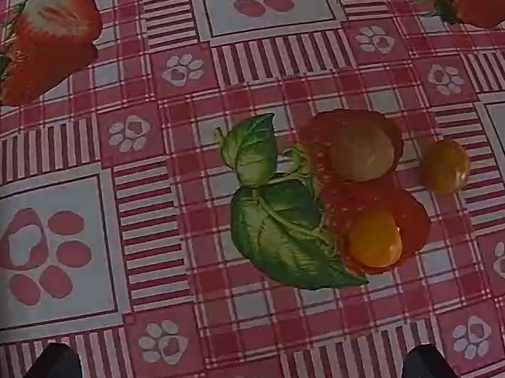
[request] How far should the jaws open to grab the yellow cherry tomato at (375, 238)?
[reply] 2.1 cm
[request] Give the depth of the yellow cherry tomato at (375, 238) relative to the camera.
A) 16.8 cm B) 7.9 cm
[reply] A) 16.8 cm
